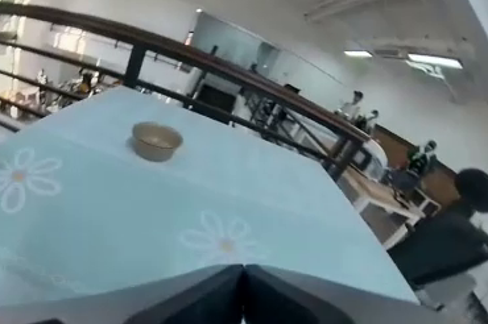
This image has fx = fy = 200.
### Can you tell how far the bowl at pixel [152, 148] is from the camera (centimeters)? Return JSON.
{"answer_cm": 39.1}

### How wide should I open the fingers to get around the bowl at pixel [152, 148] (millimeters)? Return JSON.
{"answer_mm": 111}

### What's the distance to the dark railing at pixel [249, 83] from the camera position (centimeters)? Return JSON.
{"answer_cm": 87.8}

